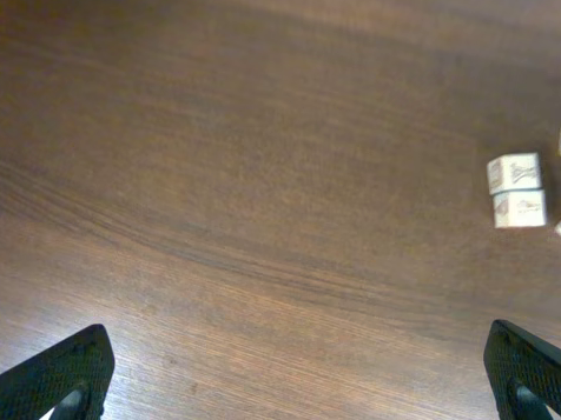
Estimate the left/right move needed to align the gripper with the block at pixel (519,204). Tell me briefly.
My estimate is 187 mm to the right.

How far forward is the block at pixel (519,204), measured from the fingertips along where the gripper points? Tell me briefly.
Roughly 225 mm.

